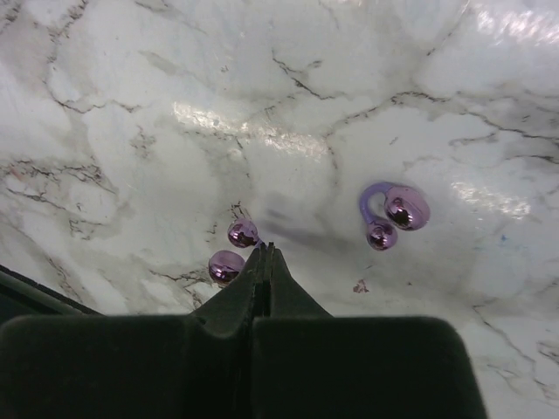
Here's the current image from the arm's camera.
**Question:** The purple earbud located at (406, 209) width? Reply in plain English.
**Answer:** 25 mm, roughly.

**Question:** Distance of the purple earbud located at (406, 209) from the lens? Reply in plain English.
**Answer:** Looks like 129 mm.

